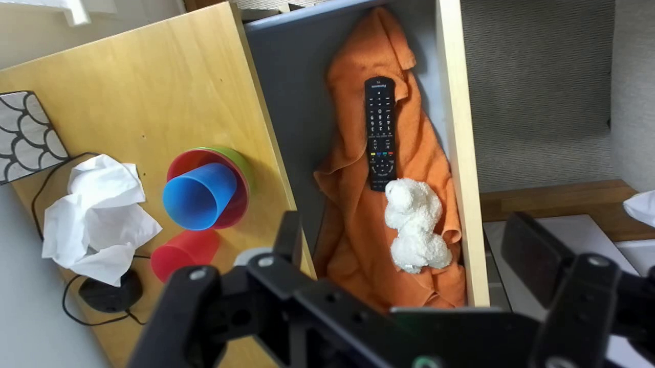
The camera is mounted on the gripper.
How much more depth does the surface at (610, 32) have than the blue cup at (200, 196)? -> 0.504 metres
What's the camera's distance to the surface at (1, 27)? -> 0.643 metres
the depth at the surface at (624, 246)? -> 1.143 metres
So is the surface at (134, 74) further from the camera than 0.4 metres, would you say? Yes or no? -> yes
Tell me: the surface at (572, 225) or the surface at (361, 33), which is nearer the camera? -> the surface at (361, 33)
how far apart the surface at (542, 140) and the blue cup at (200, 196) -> 1.071 metres
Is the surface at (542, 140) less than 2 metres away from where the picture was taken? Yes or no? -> yes
